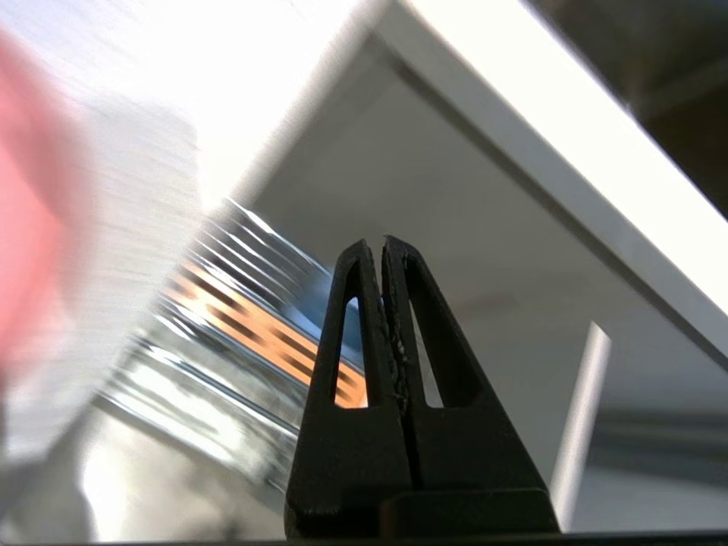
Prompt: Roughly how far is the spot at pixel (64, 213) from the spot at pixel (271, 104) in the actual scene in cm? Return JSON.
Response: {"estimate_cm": 11.8}

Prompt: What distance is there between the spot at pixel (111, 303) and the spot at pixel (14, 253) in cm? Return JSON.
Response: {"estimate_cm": 4.2}

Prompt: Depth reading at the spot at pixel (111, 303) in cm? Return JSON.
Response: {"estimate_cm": 20.8}

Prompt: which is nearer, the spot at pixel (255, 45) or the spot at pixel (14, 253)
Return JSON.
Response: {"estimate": "spot at pixel (14, 253)"}

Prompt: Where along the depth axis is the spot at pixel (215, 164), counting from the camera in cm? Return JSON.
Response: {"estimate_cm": 24.4}

